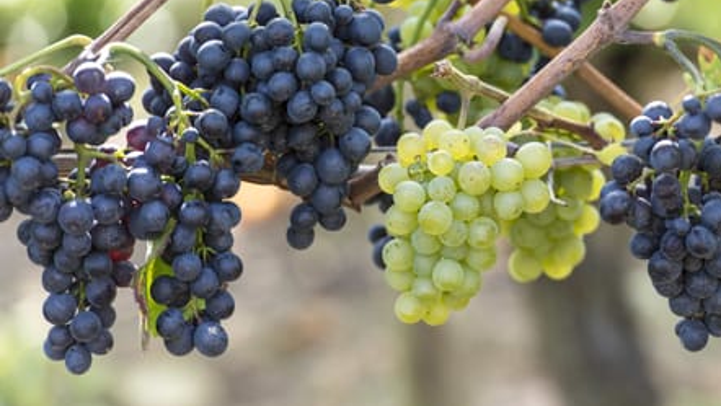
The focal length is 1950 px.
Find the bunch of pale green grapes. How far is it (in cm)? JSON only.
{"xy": [454, 212], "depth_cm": 88.1}
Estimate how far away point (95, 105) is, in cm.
79.6
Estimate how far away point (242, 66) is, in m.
0.845
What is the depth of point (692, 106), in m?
0.850
